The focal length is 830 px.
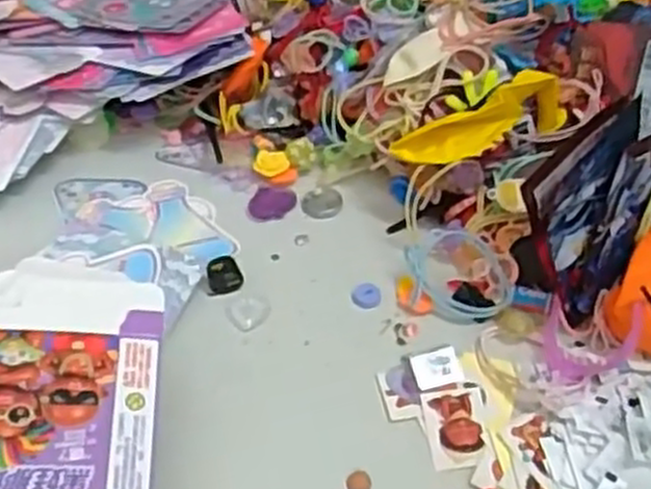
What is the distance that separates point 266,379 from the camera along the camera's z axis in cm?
42.4

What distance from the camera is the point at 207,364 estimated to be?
433mm

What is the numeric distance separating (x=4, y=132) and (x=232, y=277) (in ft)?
0.616

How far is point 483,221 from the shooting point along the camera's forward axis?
47.1 centimetres

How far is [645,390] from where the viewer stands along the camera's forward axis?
39.5 centimetres

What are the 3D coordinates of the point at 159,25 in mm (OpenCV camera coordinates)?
(-108, -142, 550)

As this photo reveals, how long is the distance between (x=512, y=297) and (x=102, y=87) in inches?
11.17

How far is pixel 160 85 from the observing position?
0.525 m

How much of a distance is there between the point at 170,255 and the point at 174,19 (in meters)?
0.175

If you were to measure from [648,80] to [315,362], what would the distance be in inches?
9.72

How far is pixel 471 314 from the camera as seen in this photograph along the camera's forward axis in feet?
1.450

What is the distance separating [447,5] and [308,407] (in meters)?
0.264

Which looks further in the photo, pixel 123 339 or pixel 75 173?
pixel 75 173

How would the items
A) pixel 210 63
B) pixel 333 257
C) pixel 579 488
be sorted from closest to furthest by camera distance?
pixel 579 488 → pixel 333 257 → pixel 210 63

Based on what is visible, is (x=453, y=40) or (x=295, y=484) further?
(x=453, y=40)

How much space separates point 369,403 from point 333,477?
0.147 ft

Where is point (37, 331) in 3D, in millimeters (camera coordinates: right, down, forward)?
(-131, 40, 381)

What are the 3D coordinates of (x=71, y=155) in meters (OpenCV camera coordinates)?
(-0.165, -0.058, 0.548)

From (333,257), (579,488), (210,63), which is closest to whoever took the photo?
(579,488)

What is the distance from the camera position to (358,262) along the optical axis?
1.562 feet

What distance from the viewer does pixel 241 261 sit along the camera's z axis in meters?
0.479

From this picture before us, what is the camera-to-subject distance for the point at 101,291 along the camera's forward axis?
40.4cm

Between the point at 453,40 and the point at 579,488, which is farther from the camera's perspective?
the point at 453,40
